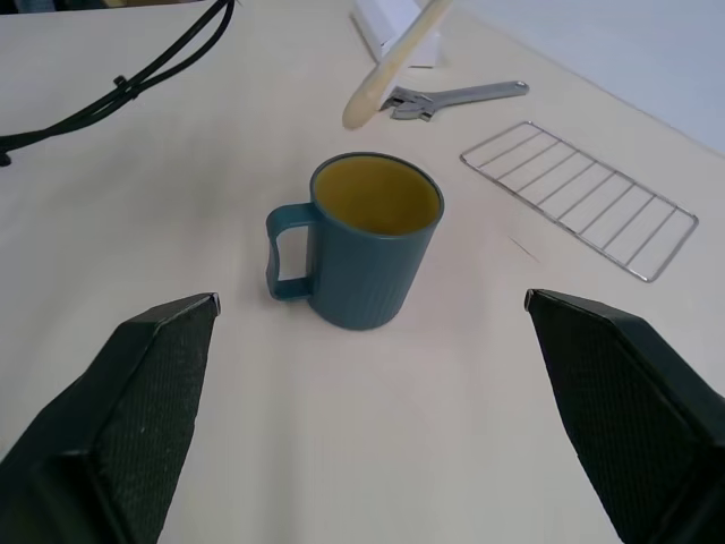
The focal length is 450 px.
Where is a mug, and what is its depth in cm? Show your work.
Pixel: (374, 212)
Edge pixels: (314, 308), (382, 154)
Span in the image = √((382 − 314)² + (308 − 154)²) = 168 px
True span ≈ 11.3 cm
Distance from the camera = focal length × true span ÷ span in the image = 450 × 11.3 ÷ 168 = 30.3 cm
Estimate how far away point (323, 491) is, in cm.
24.3
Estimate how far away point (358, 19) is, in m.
0.652
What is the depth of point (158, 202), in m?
0.372
